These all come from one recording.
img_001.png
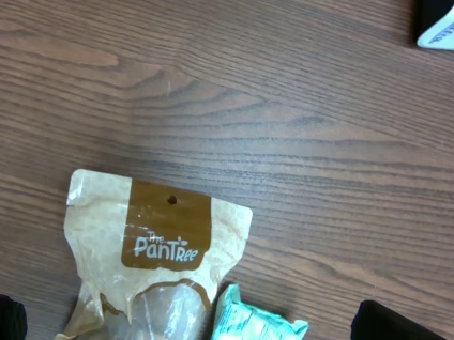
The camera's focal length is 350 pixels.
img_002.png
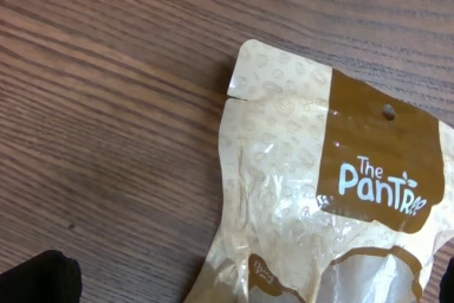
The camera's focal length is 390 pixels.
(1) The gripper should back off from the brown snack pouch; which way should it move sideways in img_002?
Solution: Left.
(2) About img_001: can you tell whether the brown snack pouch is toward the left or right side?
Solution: Left.
